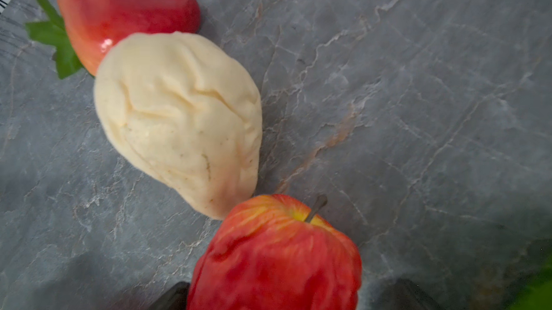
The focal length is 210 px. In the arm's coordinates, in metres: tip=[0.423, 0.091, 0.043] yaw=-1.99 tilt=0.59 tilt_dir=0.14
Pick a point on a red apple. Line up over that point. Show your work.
Red apple: pixel (272, 261)
Spot straight below the gripper: (290, 291)
Error right in the picture ≈ 0.004 m
Error up in the picture ≈ 0.024 m
Picture right, in the arm's axes = (cos(yaw), sin(yaw)) = (cos(-1.99), sin(-1.99)) = (-0.407, -0.913)
Picture up, in the arm's axes = (-sin(yaw), cos(yaw)) = (0.913, -0.407)
Move = error right × picture right + error up × picture up = 0.004 × (-0.407, -0.913) + 0.024 × (0.913, -0.407) = (0.020, -0.013) m
Target = tip + move = (0.423, 0.091) + (0.020, -0.013) = (0.443, 0.078) m
Distance to move = √(0.020² + (-0.013)²) = 0.024 m
Lined up before the move (within 0.02 m)? 0.024 ≥ 0.02, so no
